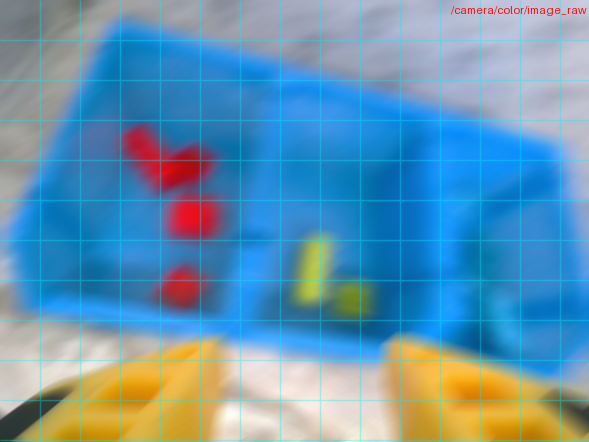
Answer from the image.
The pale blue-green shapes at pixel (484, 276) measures 4 centimetres across.
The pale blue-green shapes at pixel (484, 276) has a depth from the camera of 41 centimetres.
